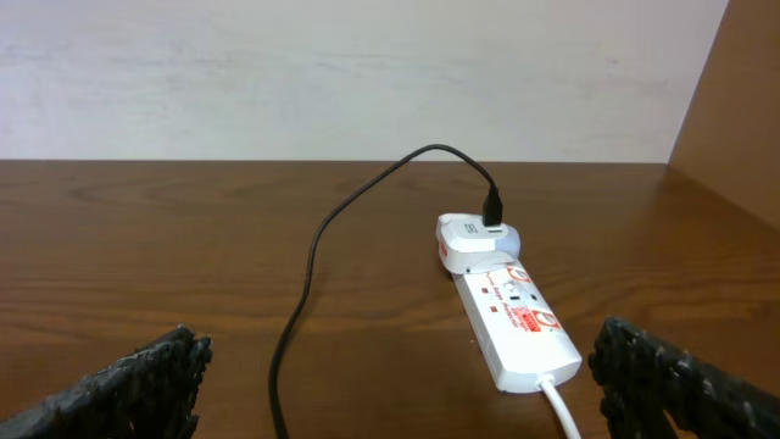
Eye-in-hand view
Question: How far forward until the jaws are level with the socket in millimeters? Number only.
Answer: 176

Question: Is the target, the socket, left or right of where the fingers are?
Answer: right

